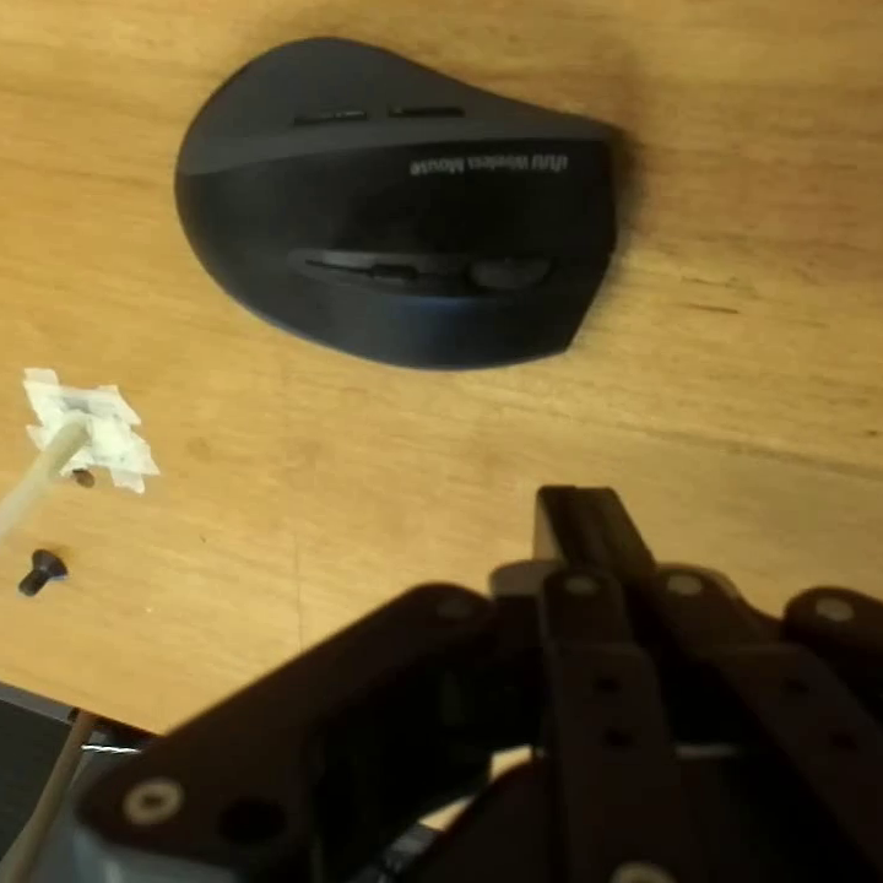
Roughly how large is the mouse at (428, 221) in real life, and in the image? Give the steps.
Actual size ≈ 9.5 cm
Edge pixels: (183, 140), (602, 280)
Size in the image = sqrt((602 - 183)^2 + (280 - 140)^2) = 442 px
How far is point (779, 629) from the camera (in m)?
0.122
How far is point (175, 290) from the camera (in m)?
0.255
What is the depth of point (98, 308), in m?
0.269
